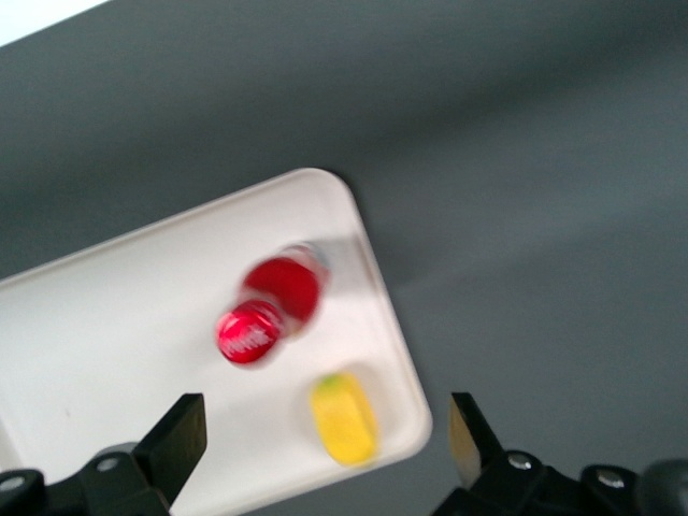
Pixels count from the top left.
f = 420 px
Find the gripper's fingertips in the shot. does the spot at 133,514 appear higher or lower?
Lower
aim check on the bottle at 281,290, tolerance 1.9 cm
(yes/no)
No
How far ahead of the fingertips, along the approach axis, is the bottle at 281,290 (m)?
0.077 m
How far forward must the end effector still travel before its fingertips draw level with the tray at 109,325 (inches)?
7.9 in
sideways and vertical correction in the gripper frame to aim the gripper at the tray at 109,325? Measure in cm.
Left by 20.1 cm; down by 3.1 cm
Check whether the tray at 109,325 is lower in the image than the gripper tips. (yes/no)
No
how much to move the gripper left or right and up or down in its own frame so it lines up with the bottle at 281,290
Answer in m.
Left by 0.028 m; up by 0.026 m
